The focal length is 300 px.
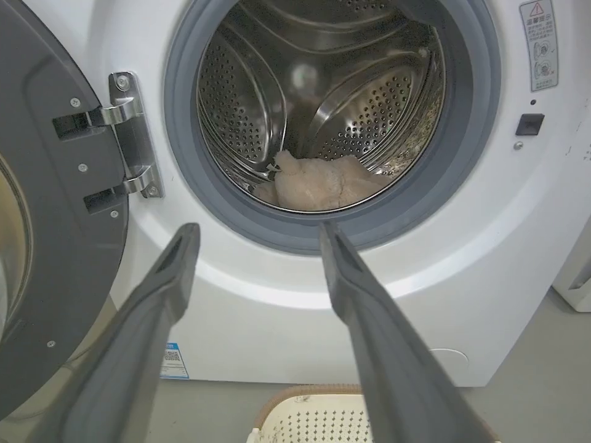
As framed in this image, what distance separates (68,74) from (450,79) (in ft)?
1.196

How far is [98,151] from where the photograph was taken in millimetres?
260

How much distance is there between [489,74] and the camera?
0.292 m

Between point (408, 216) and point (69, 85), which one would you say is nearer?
point (69, 85)

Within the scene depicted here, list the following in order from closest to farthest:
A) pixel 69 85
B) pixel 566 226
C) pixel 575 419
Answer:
pixel 69 85 → pixel 566 226 → pixel 575 419

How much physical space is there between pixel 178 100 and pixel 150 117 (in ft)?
0.129

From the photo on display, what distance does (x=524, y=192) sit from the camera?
0.358 meters

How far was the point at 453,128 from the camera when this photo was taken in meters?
0.345

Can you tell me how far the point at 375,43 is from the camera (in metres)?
0.586

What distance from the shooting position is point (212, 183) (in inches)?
13.86

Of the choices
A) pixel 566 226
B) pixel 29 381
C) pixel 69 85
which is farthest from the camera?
pixel 566 226

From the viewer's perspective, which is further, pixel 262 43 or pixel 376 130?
pixel 376 130

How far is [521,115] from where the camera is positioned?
0.317 meters

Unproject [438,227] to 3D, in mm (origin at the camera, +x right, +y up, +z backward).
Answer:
(174, -7, -390)

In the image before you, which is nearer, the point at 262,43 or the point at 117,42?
the point at 117,42

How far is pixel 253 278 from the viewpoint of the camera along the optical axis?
16.87 inches

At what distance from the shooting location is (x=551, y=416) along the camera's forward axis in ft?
1.781

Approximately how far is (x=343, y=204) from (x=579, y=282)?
586 mm

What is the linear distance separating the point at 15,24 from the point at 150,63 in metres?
0.110

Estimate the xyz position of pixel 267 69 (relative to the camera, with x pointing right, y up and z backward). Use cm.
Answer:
(-5.6, 29.6, -57.4)

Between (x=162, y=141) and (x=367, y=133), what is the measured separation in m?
0.481

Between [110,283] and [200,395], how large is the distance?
34.7 centimetres

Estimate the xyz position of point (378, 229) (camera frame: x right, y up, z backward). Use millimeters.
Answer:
(101, -10, -387)
